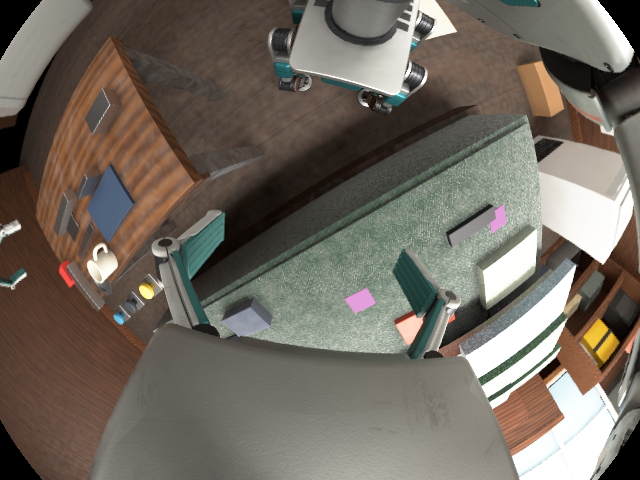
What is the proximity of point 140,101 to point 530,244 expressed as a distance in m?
1.233

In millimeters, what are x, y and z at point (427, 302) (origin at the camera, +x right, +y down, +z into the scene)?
(69, 40, 128)

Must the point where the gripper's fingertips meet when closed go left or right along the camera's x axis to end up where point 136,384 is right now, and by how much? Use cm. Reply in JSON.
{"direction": "left", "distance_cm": 3.3}

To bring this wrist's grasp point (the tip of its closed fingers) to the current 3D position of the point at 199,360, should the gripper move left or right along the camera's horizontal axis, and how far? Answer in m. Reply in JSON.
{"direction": "left", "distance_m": 0.022}

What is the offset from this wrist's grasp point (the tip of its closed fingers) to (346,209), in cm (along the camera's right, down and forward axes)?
(8.0, -9.0, 45.0)

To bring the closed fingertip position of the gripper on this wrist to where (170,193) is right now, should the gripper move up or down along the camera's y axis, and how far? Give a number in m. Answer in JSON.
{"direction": "up", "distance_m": 0.097}

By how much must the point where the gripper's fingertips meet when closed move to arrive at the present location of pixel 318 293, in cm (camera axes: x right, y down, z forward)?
(0.0, 16.2, 49.7)

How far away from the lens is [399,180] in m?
0.577

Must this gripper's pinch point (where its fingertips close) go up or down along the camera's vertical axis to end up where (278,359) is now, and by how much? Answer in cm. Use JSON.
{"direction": "down", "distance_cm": 2.5}

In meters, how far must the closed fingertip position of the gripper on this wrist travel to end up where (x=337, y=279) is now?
0.493

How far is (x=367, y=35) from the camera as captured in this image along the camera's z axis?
1.204 feet

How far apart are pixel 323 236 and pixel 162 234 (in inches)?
39.32

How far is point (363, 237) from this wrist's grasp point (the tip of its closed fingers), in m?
0.437

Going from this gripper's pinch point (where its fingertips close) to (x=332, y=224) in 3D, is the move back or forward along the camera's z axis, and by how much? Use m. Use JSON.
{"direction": "forward", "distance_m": 0.422}

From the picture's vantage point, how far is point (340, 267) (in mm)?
630

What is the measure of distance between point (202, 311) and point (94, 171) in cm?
57.3

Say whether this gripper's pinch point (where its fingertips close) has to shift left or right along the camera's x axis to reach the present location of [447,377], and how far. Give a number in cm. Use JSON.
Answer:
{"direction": "right", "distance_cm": 4.2}

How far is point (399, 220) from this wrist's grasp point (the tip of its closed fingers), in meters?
0.460

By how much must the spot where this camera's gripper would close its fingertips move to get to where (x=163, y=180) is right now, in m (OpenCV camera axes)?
(-0.312, -0.123, 0.186)

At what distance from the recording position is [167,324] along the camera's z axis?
0.147ft
